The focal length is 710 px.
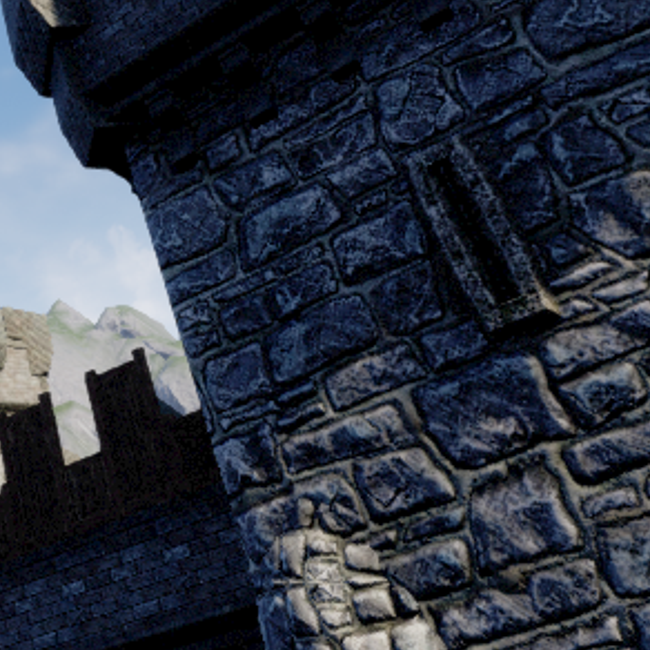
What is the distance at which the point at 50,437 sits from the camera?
1098 centimetres

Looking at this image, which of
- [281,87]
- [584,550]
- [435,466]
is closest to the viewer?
[584,550]

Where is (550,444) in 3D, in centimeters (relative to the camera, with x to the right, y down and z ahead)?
(176, 90, 644)

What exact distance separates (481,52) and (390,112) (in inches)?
39.8

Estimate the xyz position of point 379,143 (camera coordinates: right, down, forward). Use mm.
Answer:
(514, -1865, 7193)

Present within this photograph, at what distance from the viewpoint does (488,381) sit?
6.63m

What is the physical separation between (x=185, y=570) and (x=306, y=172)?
19.8 feet

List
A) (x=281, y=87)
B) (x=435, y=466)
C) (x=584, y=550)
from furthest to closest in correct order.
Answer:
(x=281, y=87) > (x=435, y=466) > (x=584, y=550)

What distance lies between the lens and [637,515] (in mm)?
6208

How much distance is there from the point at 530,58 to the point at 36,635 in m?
10.4

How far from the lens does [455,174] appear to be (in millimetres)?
6848

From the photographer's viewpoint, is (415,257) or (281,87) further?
(281,87)

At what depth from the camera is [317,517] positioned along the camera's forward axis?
274 inches

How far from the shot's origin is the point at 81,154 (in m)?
8.36

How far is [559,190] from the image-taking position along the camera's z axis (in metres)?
6.63

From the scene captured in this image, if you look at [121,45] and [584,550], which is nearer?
[584,550]

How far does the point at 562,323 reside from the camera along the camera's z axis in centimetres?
651

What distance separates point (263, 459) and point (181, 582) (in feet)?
13.5

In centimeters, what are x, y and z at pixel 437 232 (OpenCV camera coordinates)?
(99, -90, 680)

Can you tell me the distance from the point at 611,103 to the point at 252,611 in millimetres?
7456

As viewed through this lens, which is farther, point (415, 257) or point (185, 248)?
point (185, 248)

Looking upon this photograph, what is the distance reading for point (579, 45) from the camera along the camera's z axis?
6.71m

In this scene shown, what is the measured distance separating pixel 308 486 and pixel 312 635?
3.98 feet
